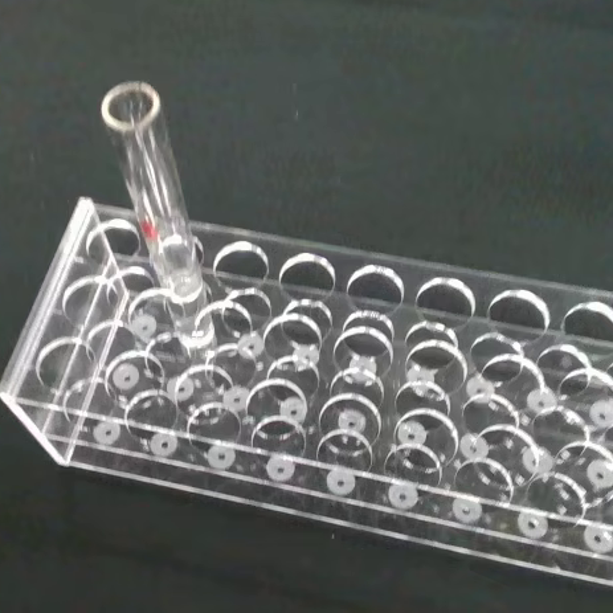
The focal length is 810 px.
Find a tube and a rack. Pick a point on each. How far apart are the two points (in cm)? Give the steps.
Tube: pixel (155, 203), depth ≈ 24.6 cm
Rack: pixel (387, 426), depth ≈ 32.2 cm
Difference in the image plane ≈ 11.5 cm
Depth difference = 32.2 − 24.6 = 7.6 cm
Total distance = √(difference in the image plane² + depth difference²) = √(11.5² + 7.6²) = 13.8 cm
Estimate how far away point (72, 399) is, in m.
0.306
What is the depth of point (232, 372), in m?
0.335
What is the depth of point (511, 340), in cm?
32.8
